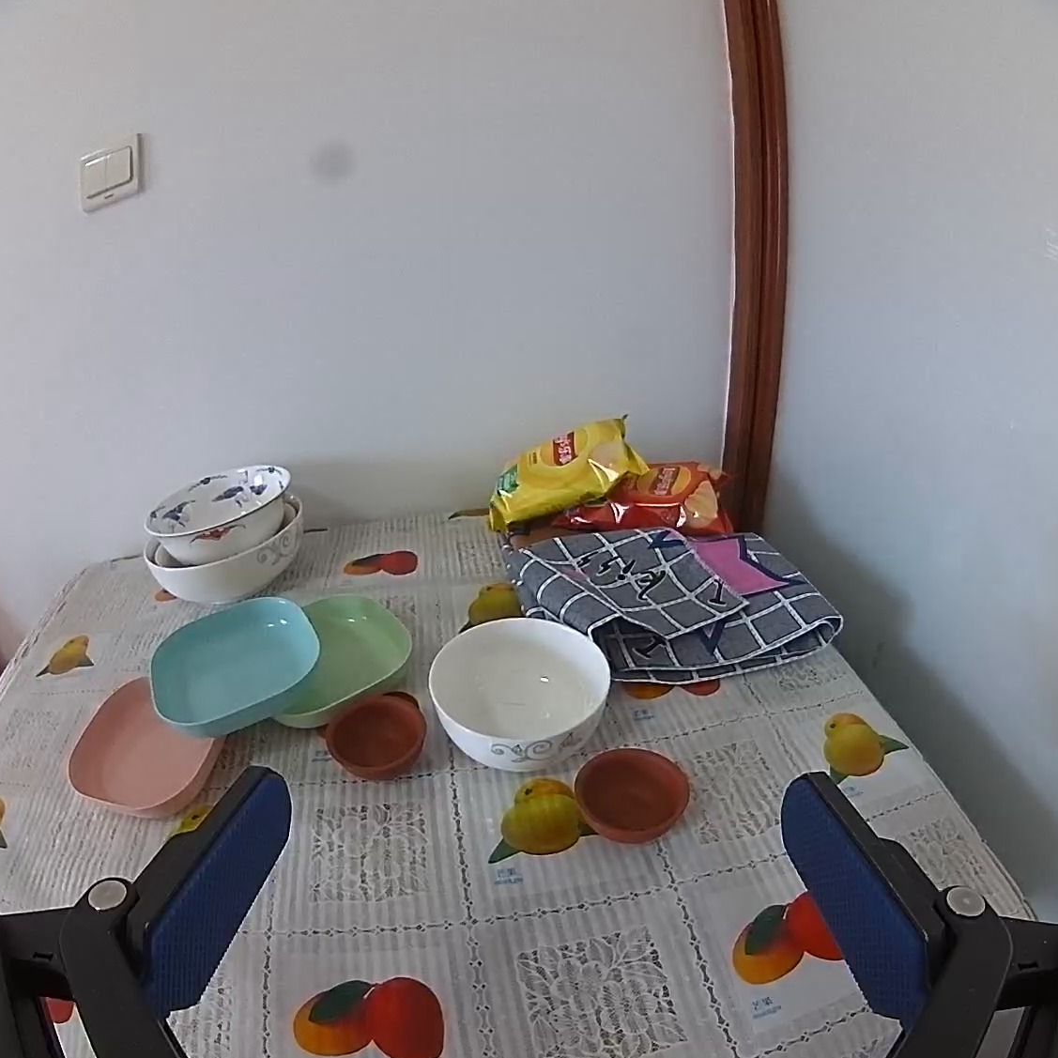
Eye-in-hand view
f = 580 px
The brown saucer @ (632, 791) measures 7 centimetres across.
The pink plate @ (131, 762) lies at a distance from the blue plate @ (231, 669) of about 12 centimetres.
The green plate @ (366, 648) appears at a camera distance of 50 centimetres.
